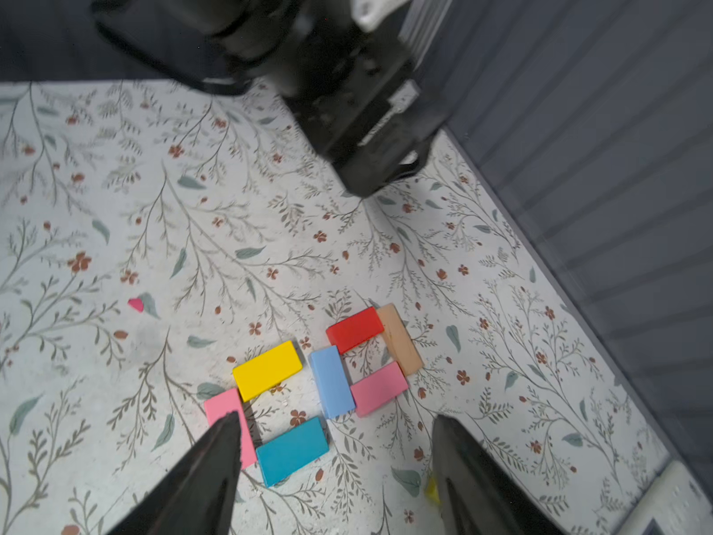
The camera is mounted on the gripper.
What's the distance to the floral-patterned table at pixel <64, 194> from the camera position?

29.6cm

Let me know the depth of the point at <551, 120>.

48.8cm

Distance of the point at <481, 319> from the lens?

41.8cm

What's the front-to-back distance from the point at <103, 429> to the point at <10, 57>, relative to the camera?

9.5cm

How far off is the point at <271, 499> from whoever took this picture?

25.6cm

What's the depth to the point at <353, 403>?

29.8cm

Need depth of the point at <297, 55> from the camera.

12.8cm

